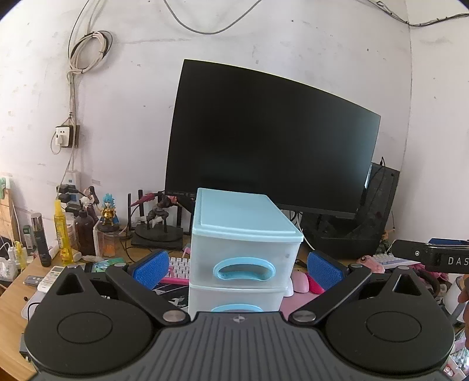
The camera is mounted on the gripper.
Q: Is the dark monitor closer to the camera or farther from it than the brighter blue handle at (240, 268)?
A: farther
Q: On screen, must the dark monitor move down or up to reach the brighter blue handle?
A: down
